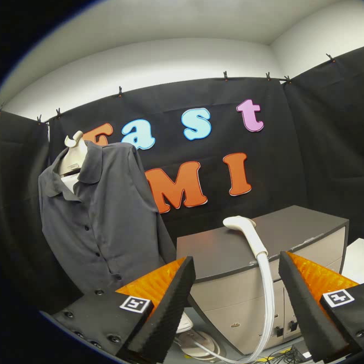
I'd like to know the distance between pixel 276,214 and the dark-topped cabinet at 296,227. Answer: 182 millimetres
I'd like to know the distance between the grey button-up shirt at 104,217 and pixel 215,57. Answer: 2168 millimetres
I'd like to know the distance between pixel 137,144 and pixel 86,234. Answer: 874 millimetres
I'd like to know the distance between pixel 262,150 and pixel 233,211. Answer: 586 millimetres
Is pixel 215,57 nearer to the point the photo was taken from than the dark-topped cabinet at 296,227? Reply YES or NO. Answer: NO
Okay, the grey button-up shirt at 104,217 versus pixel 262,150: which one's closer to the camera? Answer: The grey button-up shirt at 104,217
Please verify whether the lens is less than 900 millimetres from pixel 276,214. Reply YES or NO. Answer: YES
